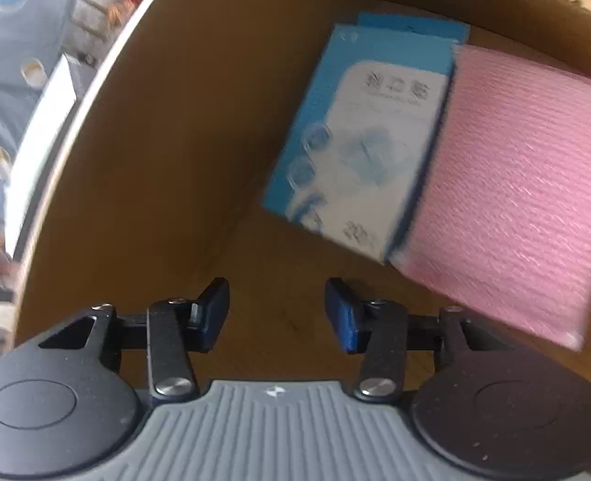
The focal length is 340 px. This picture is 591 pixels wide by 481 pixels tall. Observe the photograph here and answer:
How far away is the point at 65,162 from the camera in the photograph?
120mm

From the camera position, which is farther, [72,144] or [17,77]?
[17,77]

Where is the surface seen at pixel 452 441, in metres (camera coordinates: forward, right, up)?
(0.048, 0.027, -0.035)

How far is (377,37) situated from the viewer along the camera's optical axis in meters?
0.161

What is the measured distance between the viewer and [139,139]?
14.0 centimetres

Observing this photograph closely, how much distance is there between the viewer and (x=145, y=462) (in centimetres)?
4.6

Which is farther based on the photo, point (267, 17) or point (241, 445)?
point (267, 17)

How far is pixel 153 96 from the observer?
0.132 metres

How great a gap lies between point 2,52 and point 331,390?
2.127 m

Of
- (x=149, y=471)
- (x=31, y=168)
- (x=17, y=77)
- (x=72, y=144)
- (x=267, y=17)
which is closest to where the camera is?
(x=149, y=471)

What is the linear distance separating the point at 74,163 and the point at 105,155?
0.015m

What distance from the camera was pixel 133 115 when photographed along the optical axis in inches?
5.14

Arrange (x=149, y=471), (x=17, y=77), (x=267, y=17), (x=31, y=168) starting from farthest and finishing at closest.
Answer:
(x=17, y=77) > (x=31, y=168) > (x=267, y=17) > (x=149, y=471)

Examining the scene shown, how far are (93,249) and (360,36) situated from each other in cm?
18.1

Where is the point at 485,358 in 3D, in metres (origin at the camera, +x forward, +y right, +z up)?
(0.067, 0.043, -0.028)

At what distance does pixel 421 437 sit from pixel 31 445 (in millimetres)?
69

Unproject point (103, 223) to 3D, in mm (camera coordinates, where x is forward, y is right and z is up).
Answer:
(149, -92, 6)

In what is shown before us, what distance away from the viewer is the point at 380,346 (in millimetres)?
78

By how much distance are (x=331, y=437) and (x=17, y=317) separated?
0.176 m

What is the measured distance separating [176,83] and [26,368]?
0.417ft

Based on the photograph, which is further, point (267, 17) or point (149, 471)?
point (267, 17)

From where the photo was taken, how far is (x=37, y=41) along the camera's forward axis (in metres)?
1.257

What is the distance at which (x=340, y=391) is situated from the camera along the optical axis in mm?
65
